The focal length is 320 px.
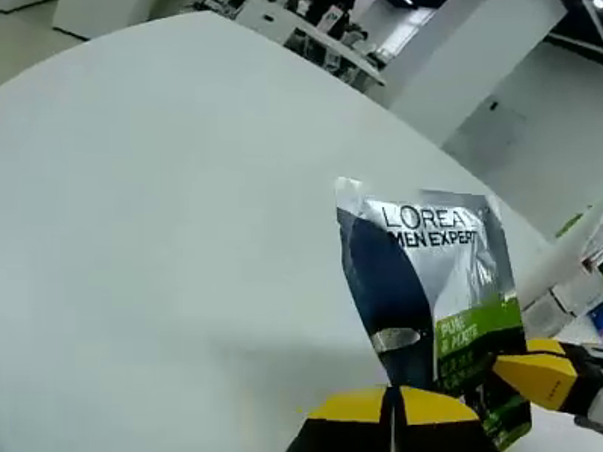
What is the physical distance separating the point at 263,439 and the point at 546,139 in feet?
10.413

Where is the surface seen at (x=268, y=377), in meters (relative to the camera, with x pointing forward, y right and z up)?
(0.141, -0.019, -0.071)

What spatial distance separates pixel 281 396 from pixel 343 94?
72.7 centimetres

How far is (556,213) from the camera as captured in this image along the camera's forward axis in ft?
6.505

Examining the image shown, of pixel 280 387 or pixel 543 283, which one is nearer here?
pixel 280 387

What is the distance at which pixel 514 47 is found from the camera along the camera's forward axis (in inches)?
79.65

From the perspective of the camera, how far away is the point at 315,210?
27.5 cm

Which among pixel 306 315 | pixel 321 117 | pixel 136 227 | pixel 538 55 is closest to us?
pixel 136 227

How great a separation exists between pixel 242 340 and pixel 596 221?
0.291m

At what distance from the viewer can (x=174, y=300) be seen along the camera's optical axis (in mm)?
146

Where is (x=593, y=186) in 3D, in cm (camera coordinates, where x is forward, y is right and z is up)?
(172.3, 224.4, 35.6)

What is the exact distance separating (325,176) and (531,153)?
2.928 metres

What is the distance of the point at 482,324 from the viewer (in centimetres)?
13.7

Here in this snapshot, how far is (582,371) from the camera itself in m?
0.106

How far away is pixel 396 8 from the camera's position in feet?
14.999

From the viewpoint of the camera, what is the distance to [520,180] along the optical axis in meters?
2.378

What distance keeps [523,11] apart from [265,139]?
9.604 feet

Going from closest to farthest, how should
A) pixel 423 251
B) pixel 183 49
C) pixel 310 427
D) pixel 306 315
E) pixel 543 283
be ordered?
pixel 310 427
pixel 423 251
pixel 306 315
pixel 543 283
pixel 183 49

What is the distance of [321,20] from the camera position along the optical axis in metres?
2.607

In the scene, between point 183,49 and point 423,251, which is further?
point 183,49

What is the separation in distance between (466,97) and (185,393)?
2975 millimetres

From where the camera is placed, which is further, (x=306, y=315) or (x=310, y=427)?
(x=306, y=315)

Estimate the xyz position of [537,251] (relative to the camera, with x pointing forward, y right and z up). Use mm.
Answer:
(810, 737, -78)
